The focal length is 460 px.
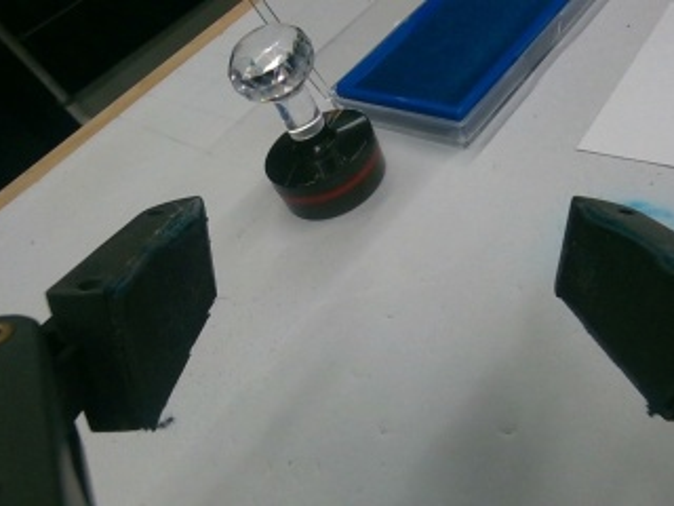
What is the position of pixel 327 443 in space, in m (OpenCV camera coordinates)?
(-0.003, 0.060, 0.144)

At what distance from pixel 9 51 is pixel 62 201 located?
1.373 metres

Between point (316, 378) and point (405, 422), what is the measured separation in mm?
36

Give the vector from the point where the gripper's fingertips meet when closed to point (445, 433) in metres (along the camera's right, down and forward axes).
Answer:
(0.021, 0.057, 0.025)

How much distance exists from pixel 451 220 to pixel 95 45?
5.430ft

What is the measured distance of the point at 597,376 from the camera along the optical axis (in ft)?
0.409

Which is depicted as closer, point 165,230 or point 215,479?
point 165,230

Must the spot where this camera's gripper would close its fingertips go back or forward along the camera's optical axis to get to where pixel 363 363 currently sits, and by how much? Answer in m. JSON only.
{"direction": "forward", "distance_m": 0.049}

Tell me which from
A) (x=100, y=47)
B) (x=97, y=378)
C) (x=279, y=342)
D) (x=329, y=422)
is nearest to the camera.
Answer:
(x=97, y=378)

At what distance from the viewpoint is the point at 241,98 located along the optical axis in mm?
323

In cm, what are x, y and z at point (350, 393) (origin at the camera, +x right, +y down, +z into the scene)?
(0.5, 4.7, 15.2)

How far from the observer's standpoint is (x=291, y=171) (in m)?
0.202

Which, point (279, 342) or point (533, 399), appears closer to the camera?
point (533, 399)

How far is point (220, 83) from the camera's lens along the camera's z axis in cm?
35.2

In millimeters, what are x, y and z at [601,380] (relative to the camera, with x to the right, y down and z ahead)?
(74, 36, 124)

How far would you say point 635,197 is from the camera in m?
0.154

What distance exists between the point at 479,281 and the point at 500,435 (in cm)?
5.3

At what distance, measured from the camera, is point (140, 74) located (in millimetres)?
1598

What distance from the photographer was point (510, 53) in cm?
20.8

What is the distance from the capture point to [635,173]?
0.525 ft

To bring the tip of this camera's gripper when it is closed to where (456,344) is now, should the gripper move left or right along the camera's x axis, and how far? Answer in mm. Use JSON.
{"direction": "right", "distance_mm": 28}

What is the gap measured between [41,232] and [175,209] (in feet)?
0.880

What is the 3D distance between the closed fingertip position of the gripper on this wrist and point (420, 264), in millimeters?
70

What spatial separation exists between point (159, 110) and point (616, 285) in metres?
0.359

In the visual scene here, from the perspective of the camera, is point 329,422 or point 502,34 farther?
point 502,34

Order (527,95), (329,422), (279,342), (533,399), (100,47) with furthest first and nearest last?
(100,47) → (527,95) → (279,342) → (329,422) → (533,399)

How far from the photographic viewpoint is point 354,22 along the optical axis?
1.086ft
